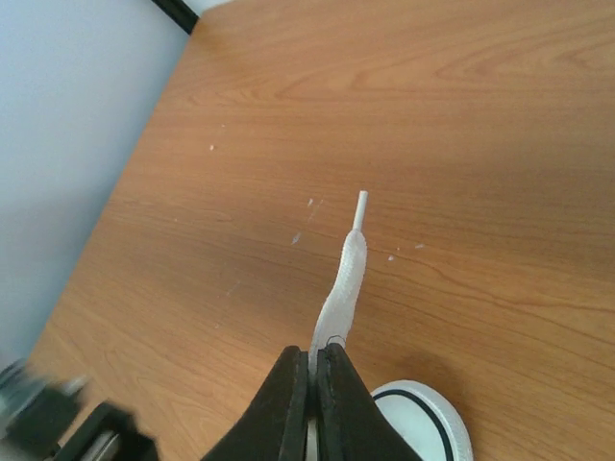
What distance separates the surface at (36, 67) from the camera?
about 0.571 m
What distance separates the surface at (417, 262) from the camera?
about 0.288 m
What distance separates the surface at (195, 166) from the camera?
about 0.515 m
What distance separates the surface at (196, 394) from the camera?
about 0.363 m
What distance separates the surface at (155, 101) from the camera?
about 0.713 m
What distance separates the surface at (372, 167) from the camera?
about 0.345 m
